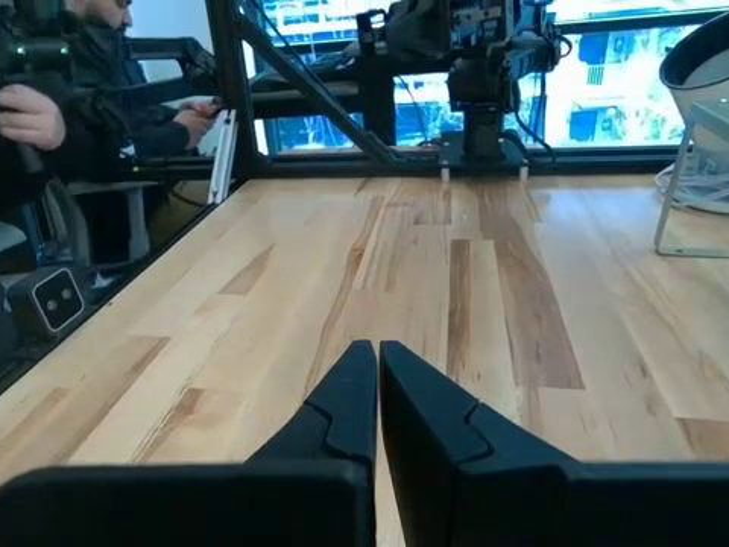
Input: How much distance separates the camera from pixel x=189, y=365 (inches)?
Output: 14.2 inches.
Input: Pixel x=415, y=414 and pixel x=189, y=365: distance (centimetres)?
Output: 32.2 centimetres.
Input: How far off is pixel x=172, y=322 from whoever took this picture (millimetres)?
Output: 414 millimetres.
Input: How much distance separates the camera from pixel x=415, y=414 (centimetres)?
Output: 7.4 centimetres.
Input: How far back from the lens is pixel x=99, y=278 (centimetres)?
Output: 46.0 centimetres.
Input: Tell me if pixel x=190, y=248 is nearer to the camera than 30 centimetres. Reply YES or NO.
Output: NO.
